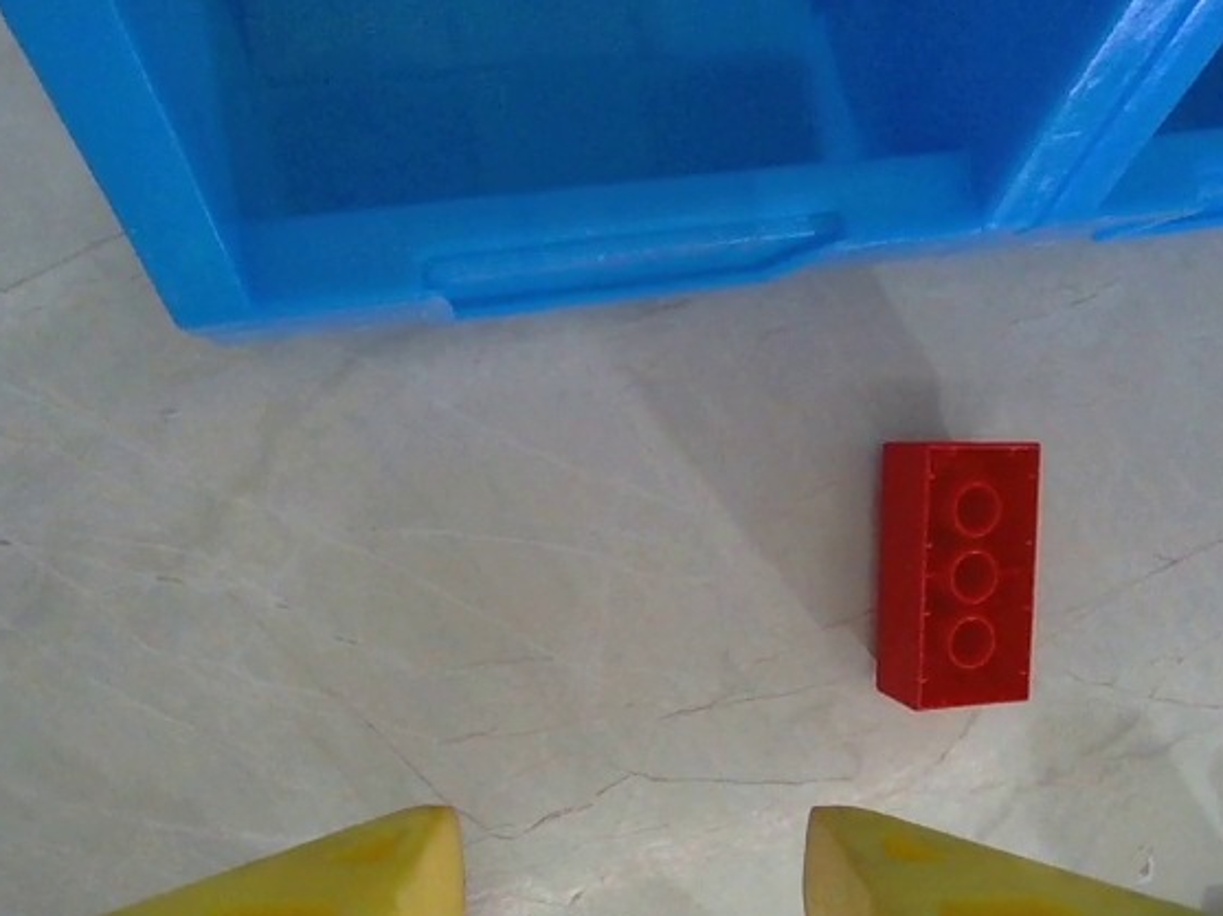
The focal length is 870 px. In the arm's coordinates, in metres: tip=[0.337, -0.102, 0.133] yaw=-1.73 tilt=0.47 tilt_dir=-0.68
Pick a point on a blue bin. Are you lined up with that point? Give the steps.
Blue bin: at (310, 161)
Where the gripper would land: (512, 654)
Offset right in the picture ≈ -0.042 m
Offset up in the picture ≈ 0.109 m
Picture right, in the arm's axes = (cos(yaw), sin(yaw)) = (cos(-1.73), sin(-1.73)) = (-0.159, -0.987)
Picture up, in the arm's axes = (-sin(yaw), cos(yaw)) = (0.987, -0.159)
Move = offset right × picture right + offset up × picture up = -0.042 × (-0.159, -0.987) + 0.109 × (0.987, -0.159) = (0.114, 0.024) m
New position = tip + move = (0.337, -0.102) + (0.114, 0.024) = (0.451, -0.078) m
Length of the move = √(0.114² + 0.024²) = 0.116 m
Lined up (within 0.02 m)? 0.116 ≥ 0.02, so no
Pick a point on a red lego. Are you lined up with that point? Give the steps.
Red lego: at (958, 504)
Where the gripper would land: (512, 654)
Offset right in the picture ≈ 0.104 m
Offset up in the picture ≈ 0.034 m
Picture right, in the arm's axes = (cos(yaw), sin(yaw)) = (cos(-1.73), sin(-1.73)) = (-0.159, -0.987)
Picture up, in the arm's axes = (-sin(yaw), cos(yaw)) = (0.987, -0.159)
Move = offset right × picture right + offset up × picture up = 0.104 × (-0.159, -0.987) + 0.034 × (0.987, -0.159) = (0.017, -0.108) m
New position = tip + move = (0.337, -0.102) + (0.017, -0.108) = (0.354, -0.210) m
Length of the move = √(0.017² + (-0.108)²) = 0.109 m
Lined up (within 0.02 m)? 0.109 ≥ 0.02, so no
